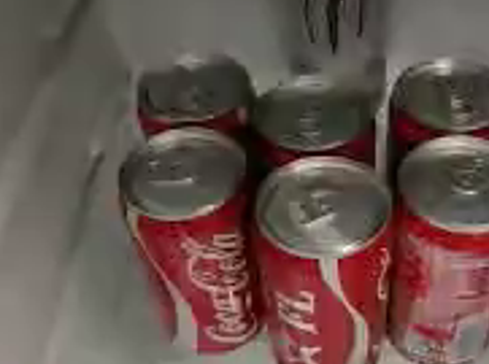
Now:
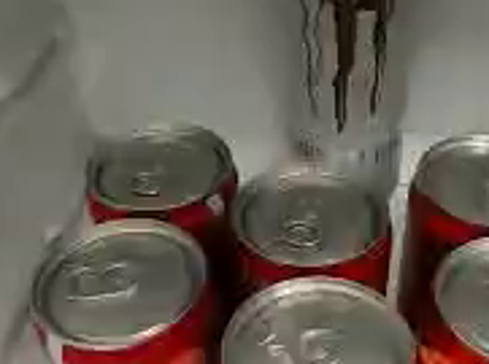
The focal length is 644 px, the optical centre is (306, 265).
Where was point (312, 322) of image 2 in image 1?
[318, 187]
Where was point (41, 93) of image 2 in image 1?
[82, 29]
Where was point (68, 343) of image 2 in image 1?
[143, 214]
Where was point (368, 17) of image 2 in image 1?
out of view
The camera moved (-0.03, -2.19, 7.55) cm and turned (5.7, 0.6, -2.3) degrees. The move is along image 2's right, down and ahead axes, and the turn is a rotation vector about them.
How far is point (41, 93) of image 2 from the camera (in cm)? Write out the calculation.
In image 1: (82, 29)
Lens distortion: small
Corrected for the turn = (82, 29) rotated by (-5.7, -0.6, 2.3) degrees = (90, 90)
Shift in x = 90 - 41 = 49 px
Pixels from centre = 90 - 306 = -216 px
Depth = (focal length * move right - pixels from centre * move ahead) / shift = (644 * (-0.03) - (-216) * 7.55) / 49 = (-19.32 - (-1630.8)) / 49 = 1611.48 / 49 = 32.9 cm
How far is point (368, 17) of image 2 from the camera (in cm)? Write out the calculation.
In image 1: out of view, so can't triangulate
Depth: about 30.1 cm
